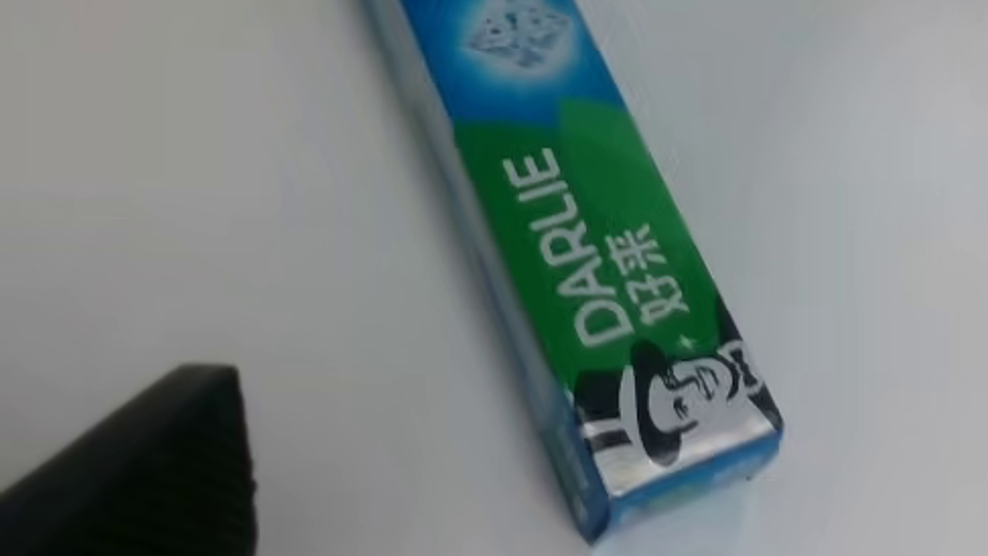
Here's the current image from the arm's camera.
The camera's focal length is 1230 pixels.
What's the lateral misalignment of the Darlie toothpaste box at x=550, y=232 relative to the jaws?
left by 2.6 centimeters
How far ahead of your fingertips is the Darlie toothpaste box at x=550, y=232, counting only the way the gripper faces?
22.3 centimeters
